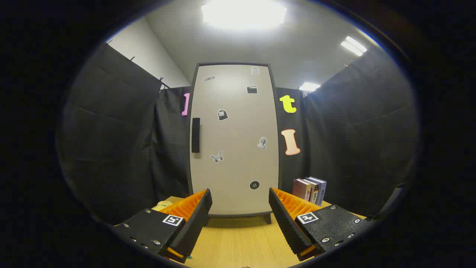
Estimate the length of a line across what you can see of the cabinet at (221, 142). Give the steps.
True span: about 33.0 cm
Edges: (190, 143), (278, 142)
Apparent span = sqrt((278 - 190)^2 + (143 - 142)^2) = 88 px
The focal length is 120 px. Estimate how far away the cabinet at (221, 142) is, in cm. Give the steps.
Depth = focal length * true span / apparent span = 120 * 33.0 / 88 = 45.0 cm
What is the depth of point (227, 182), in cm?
42.5
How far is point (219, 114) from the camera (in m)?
0.45
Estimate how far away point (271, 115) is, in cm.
46.9
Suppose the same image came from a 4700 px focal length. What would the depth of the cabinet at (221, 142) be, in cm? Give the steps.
Depth = focal length * true span / apparent span = 4700 * 33.0 / 88 = 1762.5 cm
